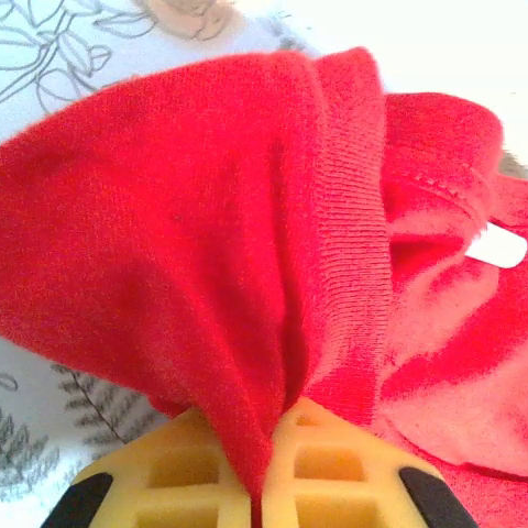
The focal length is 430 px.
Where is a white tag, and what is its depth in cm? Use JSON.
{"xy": [501, 248], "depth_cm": 12.4}
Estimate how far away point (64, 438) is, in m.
0.098
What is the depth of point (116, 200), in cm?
7.6
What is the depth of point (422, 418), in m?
0.118
